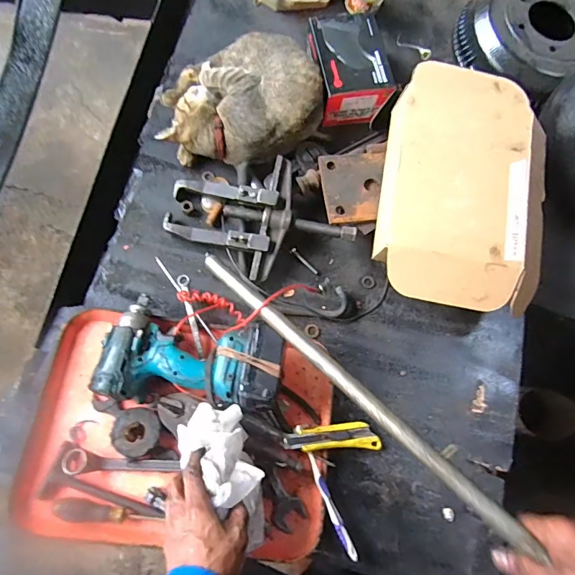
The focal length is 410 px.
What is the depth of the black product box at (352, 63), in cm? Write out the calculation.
Edges: (344, 13), (362, 123)
Real size across the view ≈ 20.8 cm
Size in pixels = √((362 - 344)² + (123 - 13)²) = 111 px
Distance from the camera = focal length · real size / size in pixels = 410 · 20.8 / 111 = 76.8 cm
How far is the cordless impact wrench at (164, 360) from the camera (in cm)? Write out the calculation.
Edges: (103, 341), (278, 383)
Real size across the view ≈ 24.2 cm
Size in pixels = √((278 - 103)² + (383 - 341)²) = 180 px
Distance from the camera = focal length · real size / size in pixels = 410 · 24.2 / 180 = 55.1 cm
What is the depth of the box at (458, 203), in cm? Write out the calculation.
Edges: (455, 65), (456, 307)
Real size across the view ≈ 37.4 cm
Size in pixels = √((456 - 455)² + (307 - 65)²) = 242 px
Distance from the camera = focal length · real size / size in pixels = 410 · 37.4 / 242 = 63.4 cm
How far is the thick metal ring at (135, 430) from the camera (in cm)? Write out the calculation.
Edges: (136, 407), (136, 459)
Real size across the view ≈ 7.1 cm
Size in pixels = 459 - 407 = 52 px
Distance from the camera = focal length · real size / size in pixels = 410 · 7.1 / 52 = 56.0 cm
